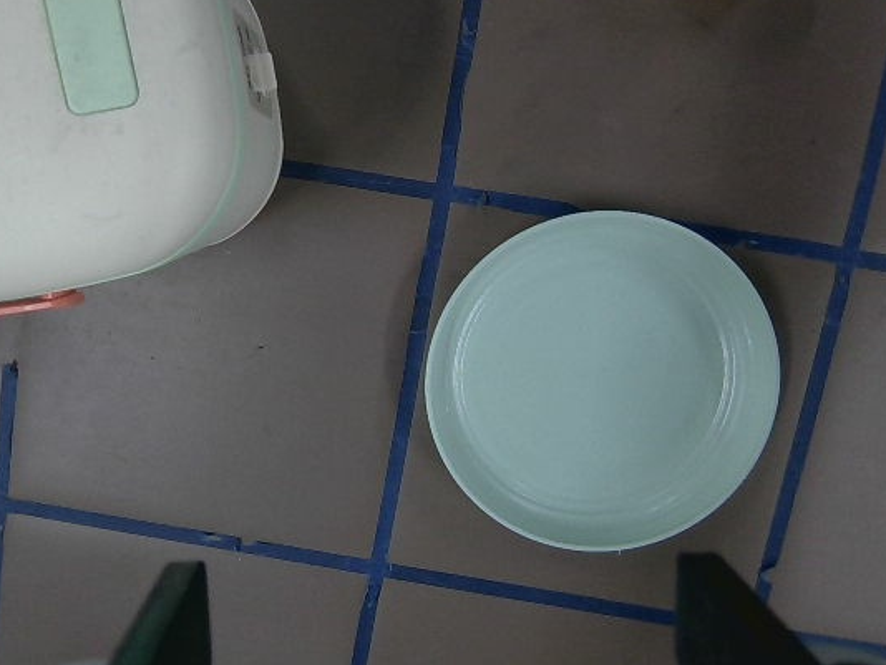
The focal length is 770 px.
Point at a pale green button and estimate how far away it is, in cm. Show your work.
Position in the image: (87, 22)
Opposite edges: (55, 52), (126, 38)
Size in the image = √((126 - 55)² + (52 - 38)²) = 72 px
Real size ≈ 2.5 cm
Depth = focal length × real size / size in the image = 770 × 2.5 / 72 = 26.7 cm
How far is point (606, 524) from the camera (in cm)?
46.9
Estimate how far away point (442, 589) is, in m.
0.491
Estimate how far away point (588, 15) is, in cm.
43.6
